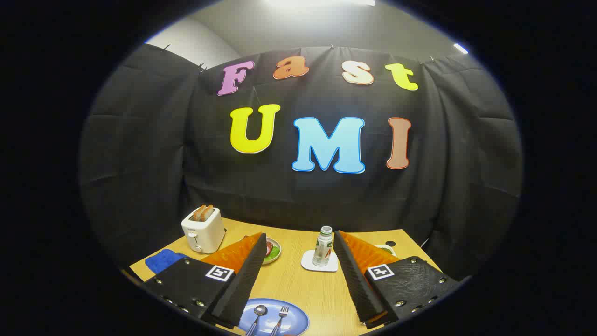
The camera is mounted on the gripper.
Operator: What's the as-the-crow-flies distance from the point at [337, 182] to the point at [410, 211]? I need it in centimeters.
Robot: 49.7
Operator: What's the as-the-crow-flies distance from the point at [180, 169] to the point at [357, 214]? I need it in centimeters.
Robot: 114.5
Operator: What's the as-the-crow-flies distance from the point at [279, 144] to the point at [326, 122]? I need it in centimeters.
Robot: 25.9
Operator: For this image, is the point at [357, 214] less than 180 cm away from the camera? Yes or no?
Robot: Yes.
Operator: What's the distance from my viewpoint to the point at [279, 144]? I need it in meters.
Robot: 0.718
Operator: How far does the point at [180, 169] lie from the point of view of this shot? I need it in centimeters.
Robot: 79.0
